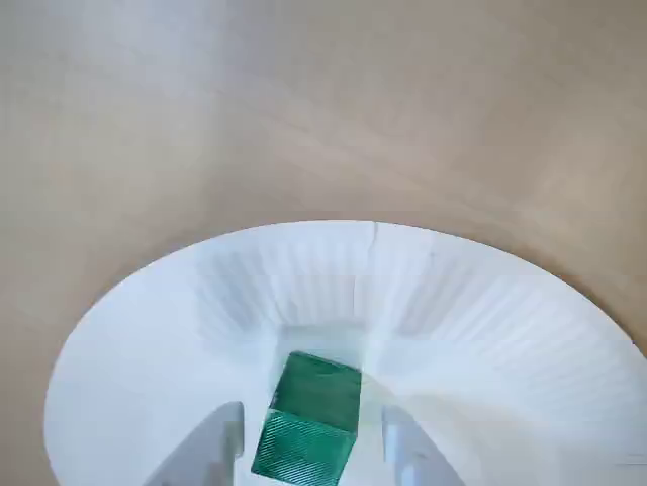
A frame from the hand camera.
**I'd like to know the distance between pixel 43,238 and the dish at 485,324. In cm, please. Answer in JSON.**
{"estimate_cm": 12.5}

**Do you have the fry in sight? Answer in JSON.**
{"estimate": false}

